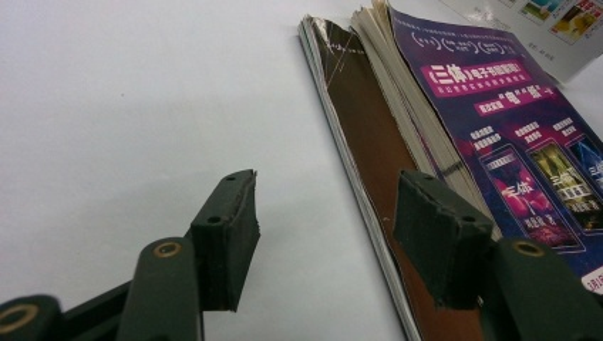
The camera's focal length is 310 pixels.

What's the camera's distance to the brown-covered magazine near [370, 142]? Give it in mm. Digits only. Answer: 173
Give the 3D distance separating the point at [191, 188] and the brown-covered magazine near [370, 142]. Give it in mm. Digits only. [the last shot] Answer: 98
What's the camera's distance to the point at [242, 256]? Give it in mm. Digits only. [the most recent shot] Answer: 83
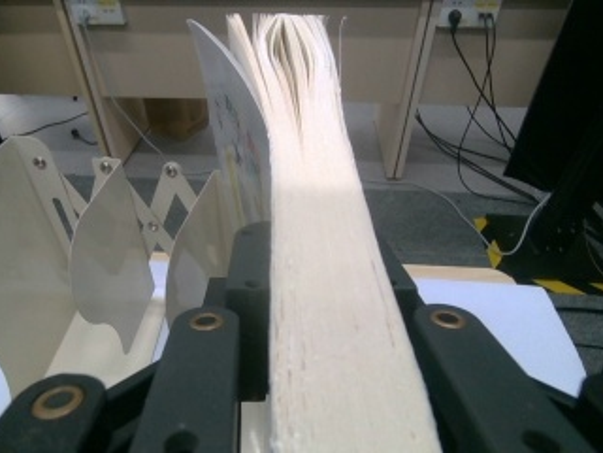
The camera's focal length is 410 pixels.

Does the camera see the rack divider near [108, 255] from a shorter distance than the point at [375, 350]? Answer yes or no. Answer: no
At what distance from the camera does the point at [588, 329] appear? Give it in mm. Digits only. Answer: 1187
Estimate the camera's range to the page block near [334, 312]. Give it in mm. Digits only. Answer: 71
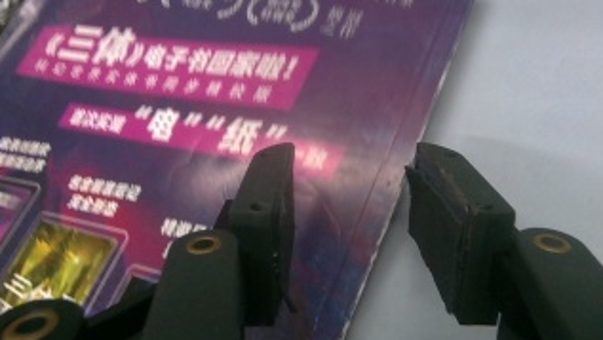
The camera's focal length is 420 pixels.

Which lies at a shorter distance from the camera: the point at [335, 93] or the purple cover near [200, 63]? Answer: point at [335, 93]
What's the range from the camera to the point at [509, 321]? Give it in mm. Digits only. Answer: 67
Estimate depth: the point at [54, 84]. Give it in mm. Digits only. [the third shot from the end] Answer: 134
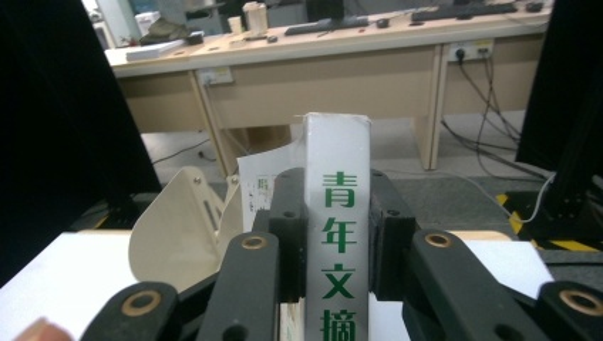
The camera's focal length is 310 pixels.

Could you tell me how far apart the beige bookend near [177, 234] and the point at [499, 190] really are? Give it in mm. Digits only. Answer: 1580
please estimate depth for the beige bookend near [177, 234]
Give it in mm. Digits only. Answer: 366
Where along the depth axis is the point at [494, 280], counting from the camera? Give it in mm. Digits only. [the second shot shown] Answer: 431
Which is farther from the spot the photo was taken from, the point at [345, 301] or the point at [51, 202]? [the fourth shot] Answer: point at [51, 202]
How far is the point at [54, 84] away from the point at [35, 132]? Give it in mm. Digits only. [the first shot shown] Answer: 26
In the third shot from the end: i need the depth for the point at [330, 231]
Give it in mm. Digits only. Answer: 85
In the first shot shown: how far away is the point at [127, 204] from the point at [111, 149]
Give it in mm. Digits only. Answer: 26
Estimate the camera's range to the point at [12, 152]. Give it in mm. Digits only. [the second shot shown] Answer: 272
